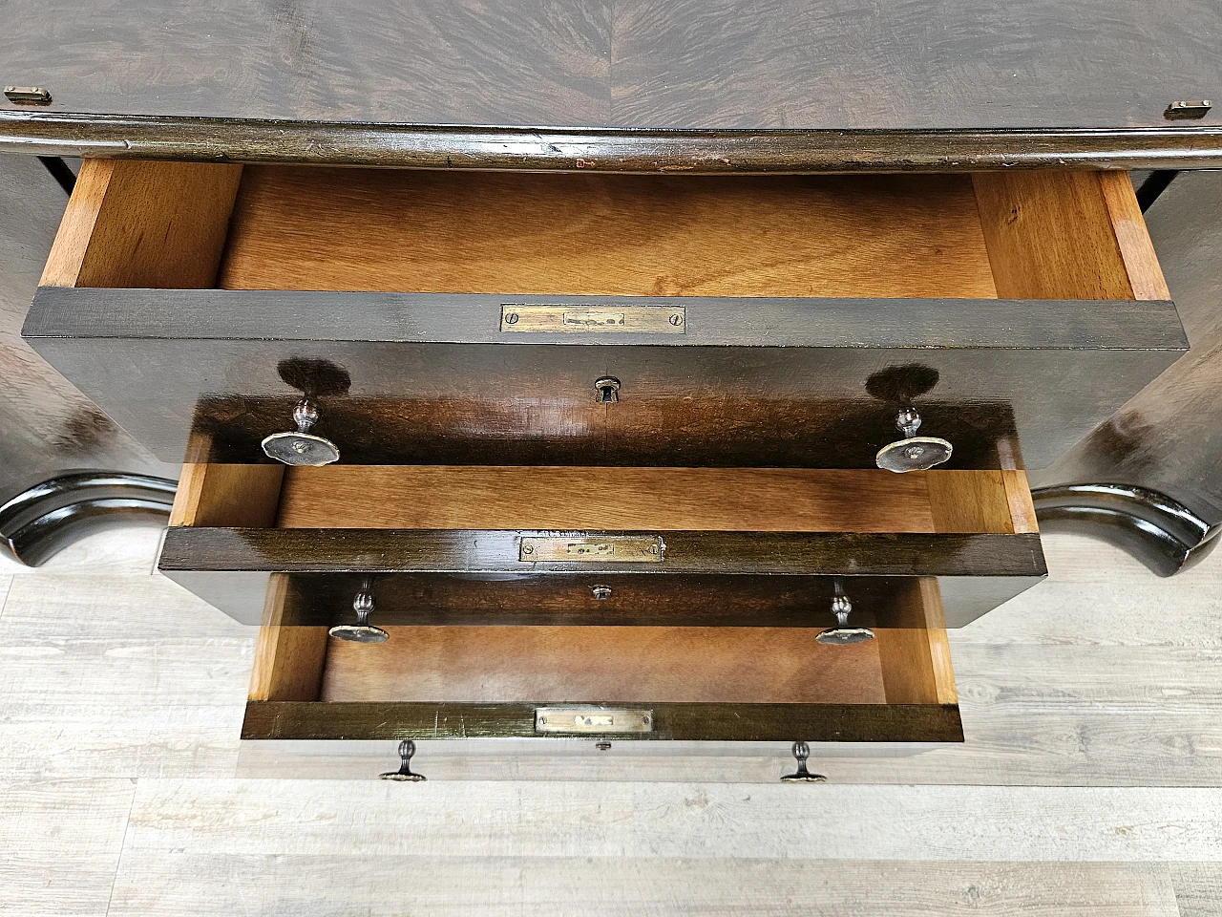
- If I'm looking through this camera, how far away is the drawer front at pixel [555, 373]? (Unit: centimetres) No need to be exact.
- Its depth is about 50cm.
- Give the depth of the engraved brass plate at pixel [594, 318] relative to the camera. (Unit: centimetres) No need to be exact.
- Depth: 48cm.
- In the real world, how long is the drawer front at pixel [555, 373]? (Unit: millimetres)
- That's around 501mm.
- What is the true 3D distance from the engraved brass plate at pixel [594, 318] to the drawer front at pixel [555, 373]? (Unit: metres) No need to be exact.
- 0.03m
